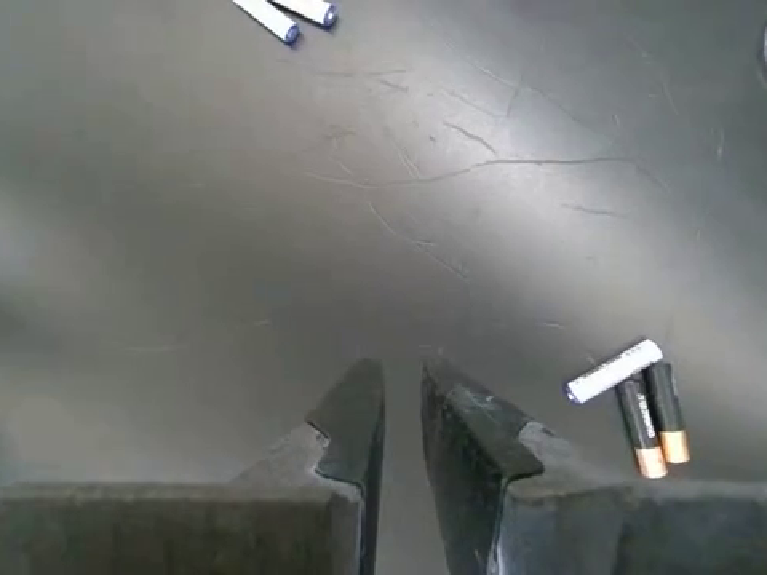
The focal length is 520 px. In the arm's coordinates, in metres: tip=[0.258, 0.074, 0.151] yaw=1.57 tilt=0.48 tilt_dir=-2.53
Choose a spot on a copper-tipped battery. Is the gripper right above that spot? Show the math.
Copper-tipped battery: pixel (659, 377)
Going straight down, the gripper lands at: (457, 339)
Error right in the picture ~ 0.091 m
Error up in the picture ~ -0.016 m
Picture right, in the arm's axes = (cos(yaw), sin(yaw)) = (cos(1.57), sin(1.57)) = (0.001, 1.000)
Picture up, in the arm's axes = (-sin(yaw), cos(yaw)) = (-1.000, 0.001)
Move = error right * picture right + error up * picture up = 0.091 * (0.001, 1.000) + (-0.016) * (-1.000, 0.001) = (0.016, 0.091) m
Goal = tip + move = (0.258, 0.074) + (0.016, 0.091) = (0.274, 0.165) m
Distance to move = sqrt(0.016**2 + 0.091**2) = 0.092 m
Lined up (within 0.02 m)? 0.092 >= 0.02, so no
